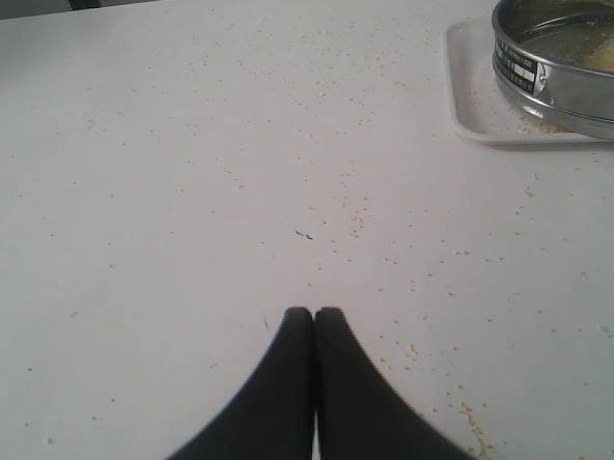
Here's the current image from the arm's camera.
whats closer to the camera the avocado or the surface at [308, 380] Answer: not in the image
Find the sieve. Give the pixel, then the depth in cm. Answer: [566, 87], 34 cm
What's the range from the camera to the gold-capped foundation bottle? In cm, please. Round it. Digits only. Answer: not found
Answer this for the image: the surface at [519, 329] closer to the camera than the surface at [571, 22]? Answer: yes
